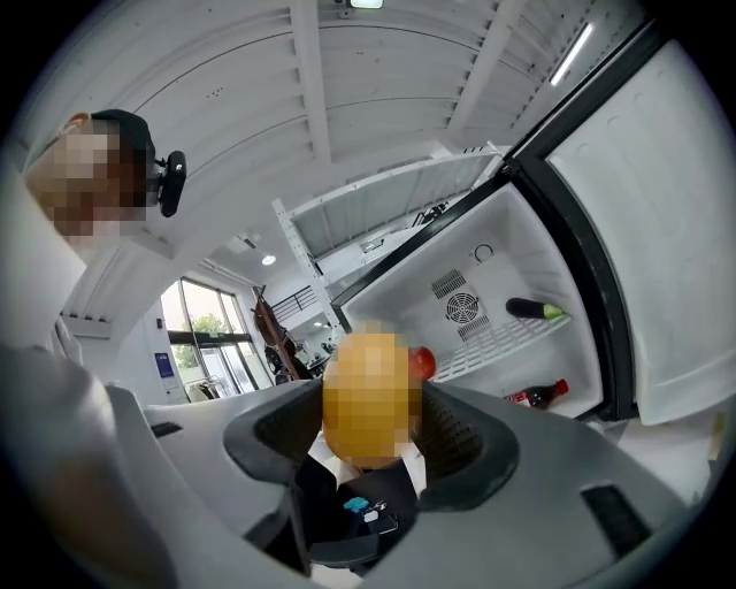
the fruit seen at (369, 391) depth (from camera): 84 mm
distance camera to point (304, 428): 72 mm
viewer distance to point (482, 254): 387 mm
